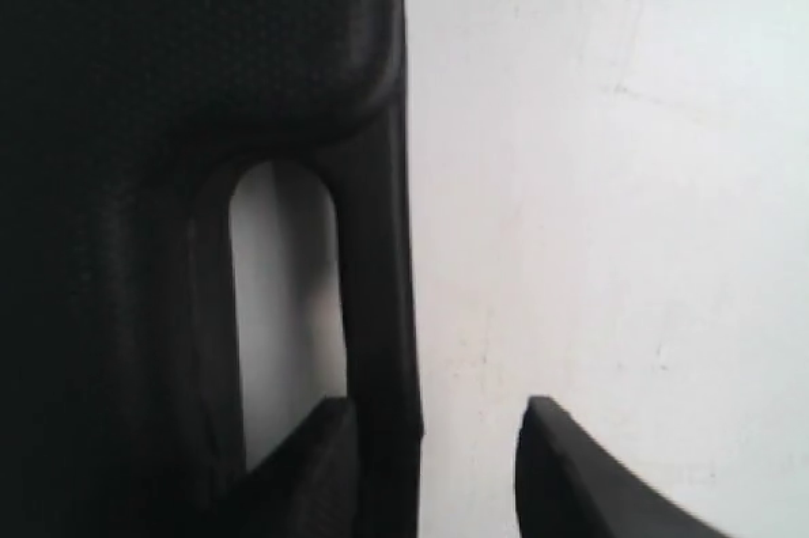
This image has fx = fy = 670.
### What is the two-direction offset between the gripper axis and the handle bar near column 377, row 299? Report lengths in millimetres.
12 mm to the left, then 29 mm up

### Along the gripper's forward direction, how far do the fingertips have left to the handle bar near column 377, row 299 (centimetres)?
1.2 cm

